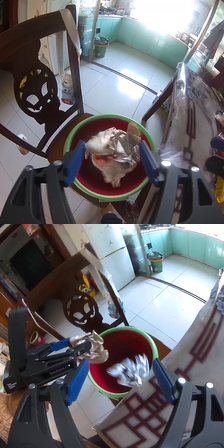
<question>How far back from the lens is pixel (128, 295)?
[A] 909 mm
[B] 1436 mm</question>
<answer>[B] 1436 mm</answer>
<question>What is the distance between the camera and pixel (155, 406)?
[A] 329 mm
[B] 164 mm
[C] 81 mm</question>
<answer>[B] 164 mm</answer>
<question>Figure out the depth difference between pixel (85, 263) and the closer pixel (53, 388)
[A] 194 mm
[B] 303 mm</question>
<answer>[B] 303 mm</answer>
